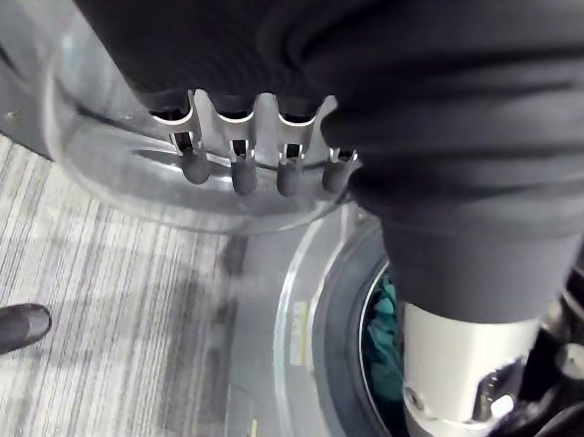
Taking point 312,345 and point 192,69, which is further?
point 312,345

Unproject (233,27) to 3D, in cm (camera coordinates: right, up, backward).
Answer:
(-1.1, 3.6, -5.9)

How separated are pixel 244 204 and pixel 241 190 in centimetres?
5.5

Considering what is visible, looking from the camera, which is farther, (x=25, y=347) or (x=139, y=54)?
(x=25, y=347)

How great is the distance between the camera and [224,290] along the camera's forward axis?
628mm

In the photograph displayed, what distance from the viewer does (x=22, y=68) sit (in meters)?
0.207

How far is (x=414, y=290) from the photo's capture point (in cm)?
7.4

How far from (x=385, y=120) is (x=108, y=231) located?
605mm

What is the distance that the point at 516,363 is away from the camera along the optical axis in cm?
7.4

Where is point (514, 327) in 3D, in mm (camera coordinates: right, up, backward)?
(51, -25, -66)

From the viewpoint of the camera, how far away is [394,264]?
0.079 meters

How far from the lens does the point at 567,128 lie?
4.7 cm

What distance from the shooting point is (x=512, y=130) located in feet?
0.156

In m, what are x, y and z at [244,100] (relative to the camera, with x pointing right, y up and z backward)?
(-0.018, 0.045, -0.119)

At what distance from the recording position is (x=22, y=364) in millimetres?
456

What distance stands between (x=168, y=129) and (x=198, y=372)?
1.845ft

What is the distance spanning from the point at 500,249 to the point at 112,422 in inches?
25.03

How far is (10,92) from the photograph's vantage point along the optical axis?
21.7cm

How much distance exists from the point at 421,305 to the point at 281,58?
0.221 ft

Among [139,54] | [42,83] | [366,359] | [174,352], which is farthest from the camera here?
[174,352]

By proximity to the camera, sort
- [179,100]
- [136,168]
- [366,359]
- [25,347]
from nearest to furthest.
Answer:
[179,100] < [136,168] < [366,359] < [25,347]

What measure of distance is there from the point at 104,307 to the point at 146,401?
0.179 metres
